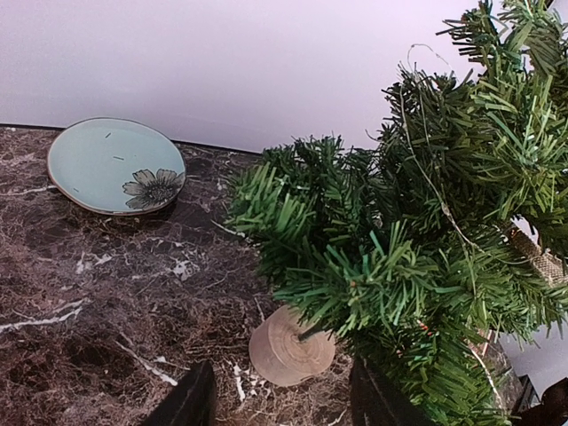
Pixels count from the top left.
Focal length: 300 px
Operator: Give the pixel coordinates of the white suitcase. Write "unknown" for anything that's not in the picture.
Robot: unknown
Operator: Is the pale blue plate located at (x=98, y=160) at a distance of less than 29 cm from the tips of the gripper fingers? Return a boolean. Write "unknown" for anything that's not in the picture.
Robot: False
